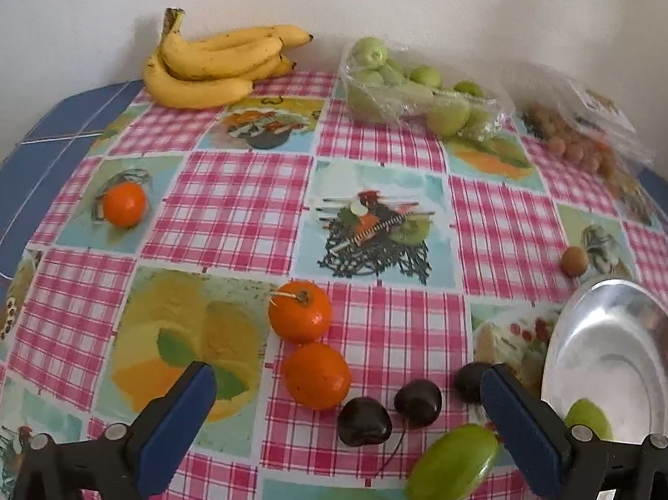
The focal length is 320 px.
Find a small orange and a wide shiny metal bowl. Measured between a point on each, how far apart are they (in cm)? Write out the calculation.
Small orange: pixel (315, 372), depth ≈ 15.5 cm
Wide shiny metal bowl: pixel (601, 355), depth ≈ 19.9 cm
Gap across the image ≈ 23.1 cm
Depth gap = 19.9 - 15.5 = 4.4 cm
Total distance = √(gap across the image² + depth gap²) = √(23.1² + 4.4²) = 23.5 cm
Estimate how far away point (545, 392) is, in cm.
15.2
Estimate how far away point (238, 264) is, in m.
0.219
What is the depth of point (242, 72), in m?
0.305
